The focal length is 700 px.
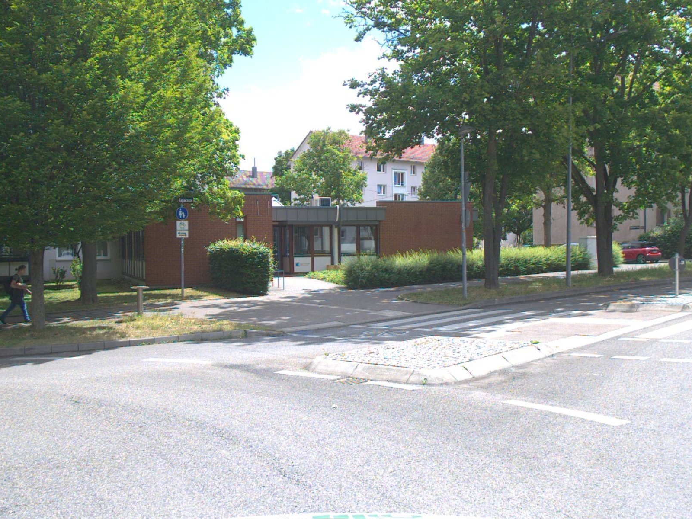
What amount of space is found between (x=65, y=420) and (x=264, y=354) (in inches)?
213

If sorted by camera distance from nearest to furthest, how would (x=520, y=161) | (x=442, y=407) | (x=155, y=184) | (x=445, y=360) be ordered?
(x=442, y=407), (x=445, y=360), (x=155, y=184), (x=520, y=161)

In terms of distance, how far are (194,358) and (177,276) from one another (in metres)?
17.4

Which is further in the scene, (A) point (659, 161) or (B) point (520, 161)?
(A) point (659, 161)

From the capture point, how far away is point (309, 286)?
28.3m

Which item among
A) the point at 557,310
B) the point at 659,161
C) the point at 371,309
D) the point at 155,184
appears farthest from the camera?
the point at 659,161

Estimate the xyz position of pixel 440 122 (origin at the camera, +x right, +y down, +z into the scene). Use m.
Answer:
(2.93, -4.09, 21.84)

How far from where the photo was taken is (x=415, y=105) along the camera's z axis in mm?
21456

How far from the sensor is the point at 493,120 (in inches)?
846

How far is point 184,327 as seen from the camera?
54.8 ft

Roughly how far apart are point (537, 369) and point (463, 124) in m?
14.3

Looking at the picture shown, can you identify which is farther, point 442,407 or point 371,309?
point 371,309

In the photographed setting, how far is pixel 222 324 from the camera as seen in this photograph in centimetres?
1744

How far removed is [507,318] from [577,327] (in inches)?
123

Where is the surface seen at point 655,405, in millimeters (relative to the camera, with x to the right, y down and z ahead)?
(3080, 1384, 7039)

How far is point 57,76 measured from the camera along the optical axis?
42.2ft

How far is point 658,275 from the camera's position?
28.2 m

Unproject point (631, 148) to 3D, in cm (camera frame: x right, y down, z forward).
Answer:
(1184, -440, 2918)

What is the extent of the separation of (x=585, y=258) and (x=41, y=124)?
28.9m

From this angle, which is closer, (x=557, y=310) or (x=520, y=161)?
(x=557, y=310)

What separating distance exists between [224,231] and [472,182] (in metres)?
11.0

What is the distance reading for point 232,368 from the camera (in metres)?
10.8

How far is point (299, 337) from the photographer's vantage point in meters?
15.2
